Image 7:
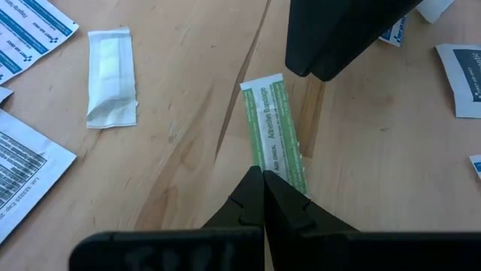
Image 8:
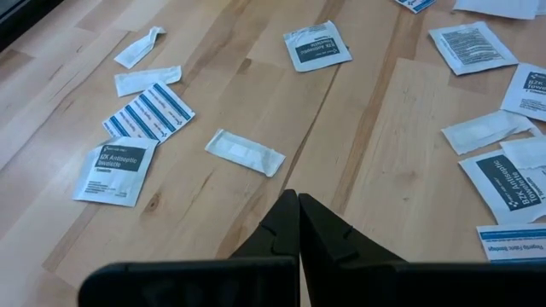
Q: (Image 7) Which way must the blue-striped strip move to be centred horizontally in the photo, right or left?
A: right
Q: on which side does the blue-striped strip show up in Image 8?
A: left
